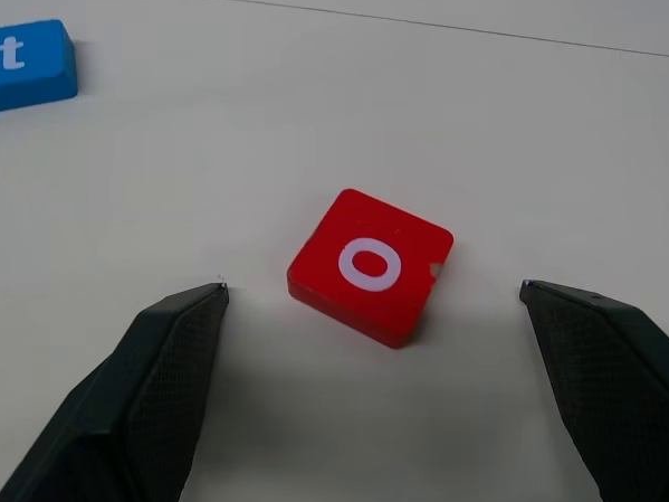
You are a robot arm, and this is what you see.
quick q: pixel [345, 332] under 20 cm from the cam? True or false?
true

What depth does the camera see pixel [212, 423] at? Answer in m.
Maybe 0.089 m.

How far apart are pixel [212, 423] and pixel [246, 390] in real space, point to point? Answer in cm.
Roughly 0.9 cm.

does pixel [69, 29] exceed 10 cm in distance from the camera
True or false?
true

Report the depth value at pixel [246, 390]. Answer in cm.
Pixel [246, 390] sits about 9.4 cm away.

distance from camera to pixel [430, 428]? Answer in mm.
Looks like 92 mm.

